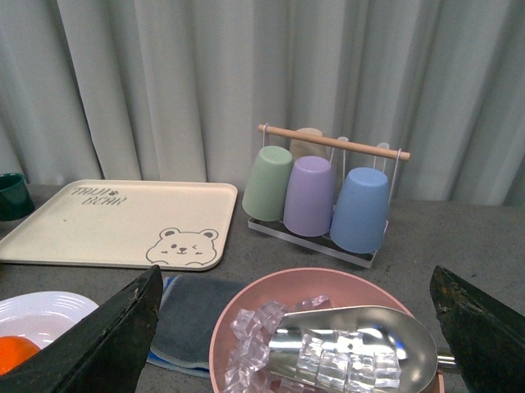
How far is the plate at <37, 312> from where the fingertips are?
17.6 in

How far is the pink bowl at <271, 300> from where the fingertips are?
10.8 in

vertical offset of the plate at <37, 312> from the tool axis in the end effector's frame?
10.3 in down

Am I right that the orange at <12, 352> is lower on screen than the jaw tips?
yes

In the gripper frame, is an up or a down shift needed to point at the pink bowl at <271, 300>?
down

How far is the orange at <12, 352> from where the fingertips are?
14.5 in

